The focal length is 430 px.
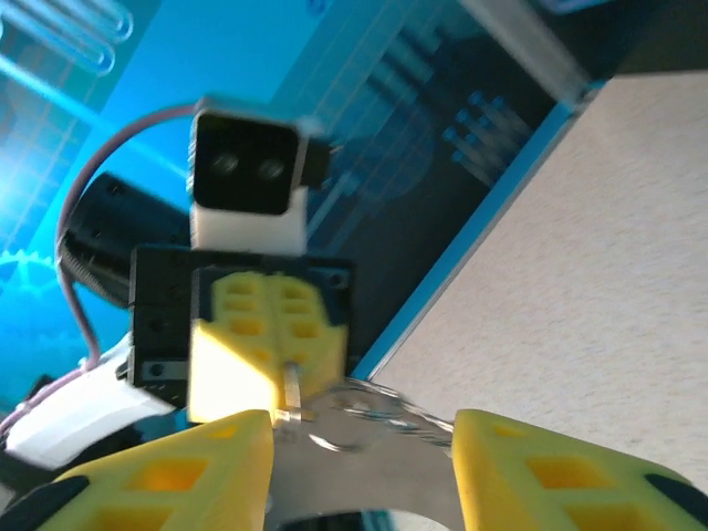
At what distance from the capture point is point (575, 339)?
1.634 ft

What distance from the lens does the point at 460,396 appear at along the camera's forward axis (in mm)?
598

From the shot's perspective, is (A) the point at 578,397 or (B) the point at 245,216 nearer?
(B) the point at 245,216

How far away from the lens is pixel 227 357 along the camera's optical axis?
0.13 metres

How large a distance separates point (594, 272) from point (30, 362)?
89.0 centimetres

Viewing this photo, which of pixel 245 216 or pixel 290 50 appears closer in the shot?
pixel 245 216

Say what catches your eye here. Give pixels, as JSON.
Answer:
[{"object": "keyring", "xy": [365, 476]}]

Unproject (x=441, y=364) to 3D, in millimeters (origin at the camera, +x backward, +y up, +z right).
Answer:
(-664, -145, 132)

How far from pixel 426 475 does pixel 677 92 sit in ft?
2.16

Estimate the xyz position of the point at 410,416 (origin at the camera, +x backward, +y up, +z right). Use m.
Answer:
(-0.129, -0.044, 0.016)

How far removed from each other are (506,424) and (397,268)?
75.2 cm

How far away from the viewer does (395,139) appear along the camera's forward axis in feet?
2.43

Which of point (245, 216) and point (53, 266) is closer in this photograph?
point (245, 216)

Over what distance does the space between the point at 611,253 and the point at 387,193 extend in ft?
1.24

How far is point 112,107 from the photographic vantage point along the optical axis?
63.0 cm

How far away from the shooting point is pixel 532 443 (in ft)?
0.24

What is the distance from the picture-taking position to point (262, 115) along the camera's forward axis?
0.556 ft

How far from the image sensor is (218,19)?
24.41 inches
